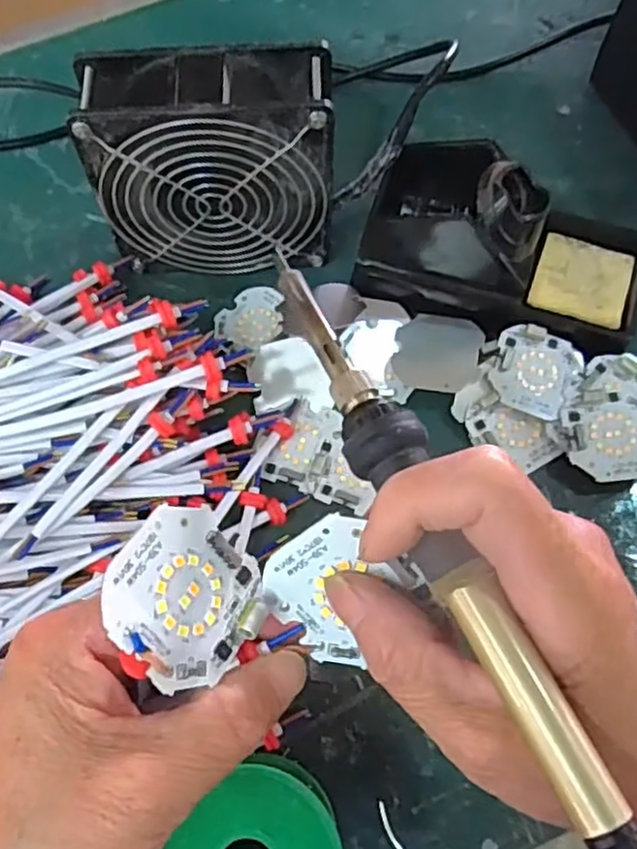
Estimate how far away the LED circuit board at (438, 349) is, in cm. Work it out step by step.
Opposite edges: (391, 357), (478, 357)
Physical span: about 4.7 cm
Span in pixels = 478 - 391 = 87 px
Focal length: about 690 px
Depth = focal length * physical span / span in pixels = 690 * 4.7 / 87 = 37.3 cm
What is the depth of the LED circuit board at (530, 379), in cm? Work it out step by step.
Opposite edges: (494, 350), (579, 384)
Physical span: about 4.7 cm
Span in pixels = sqrt((579 - 494)^2 + (384 - 350)^2) = 92 px
Depth = focal length * physical span / span in pixels = 690 * 4.7 / 92 = 35.2 cm
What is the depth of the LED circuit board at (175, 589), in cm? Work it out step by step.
Opposite edges: (123, 546), (239, 664)
Physical span: about 4.6 cm
Span in pixels = sqrt((239 - 123)^2 + (664 - 546)^2) = 165 px
Depth = focal length * physical span / span in pixels = 690 * 4.6 / 165 = 19.2 cm
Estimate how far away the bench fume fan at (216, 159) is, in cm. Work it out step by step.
Opposite edges: (70, 136), (334, 136)
Physical span: about 13.4 cm
Span in pixels = 334 - 70 = 264 px
Depth = focal length * physical span / span in pixels = 690 * 13.4 / 264 = 35.0 cm
